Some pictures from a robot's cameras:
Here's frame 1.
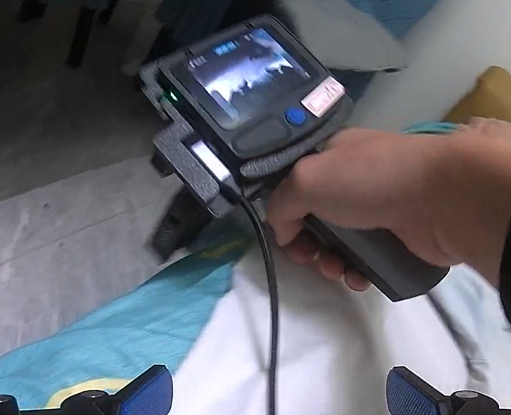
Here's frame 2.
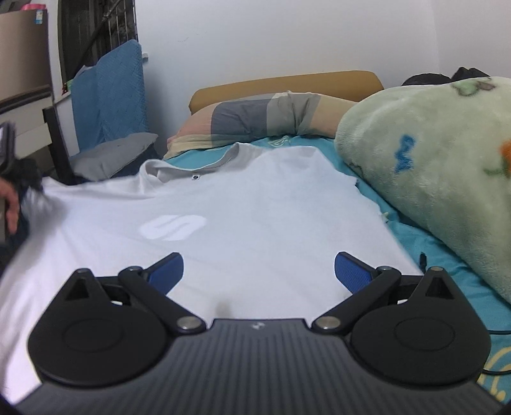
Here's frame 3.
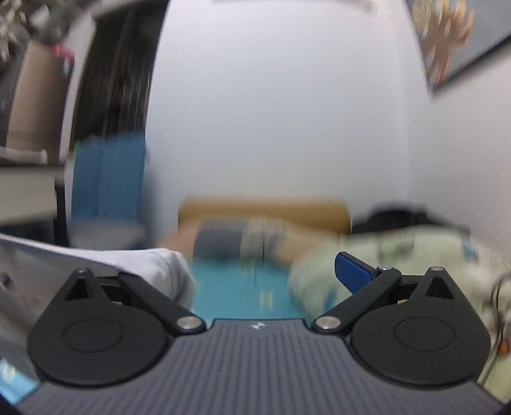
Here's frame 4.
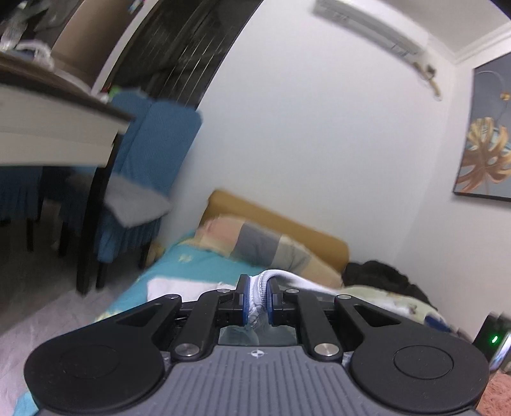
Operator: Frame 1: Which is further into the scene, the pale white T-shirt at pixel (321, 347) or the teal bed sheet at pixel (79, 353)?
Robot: That's the pale white T-shirt.
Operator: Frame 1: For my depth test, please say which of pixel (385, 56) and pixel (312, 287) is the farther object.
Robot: Probably pixel (385, 56).
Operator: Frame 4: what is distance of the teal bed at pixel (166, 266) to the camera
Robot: 634 mm or so.
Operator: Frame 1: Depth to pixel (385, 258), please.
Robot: I'd estimate 210 mm.
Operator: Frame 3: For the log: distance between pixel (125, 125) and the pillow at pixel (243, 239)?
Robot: Looks like 1242 mm.
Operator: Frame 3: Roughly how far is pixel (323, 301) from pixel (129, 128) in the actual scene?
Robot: About 1572 mm.
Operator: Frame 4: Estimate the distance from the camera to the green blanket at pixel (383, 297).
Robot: It's roughly 606 mm from the lens.
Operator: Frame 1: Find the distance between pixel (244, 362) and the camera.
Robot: About 209 mm.
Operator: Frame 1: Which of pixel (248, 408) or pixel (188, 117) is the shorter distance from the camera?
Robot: Should be pixel (248, 408).
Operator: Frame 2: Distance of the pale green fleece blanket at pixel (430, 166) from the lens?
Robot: Approximately 224 mm.
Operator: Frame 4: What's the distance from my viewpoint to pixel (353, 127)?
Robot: Its depth is about 1243 mm.
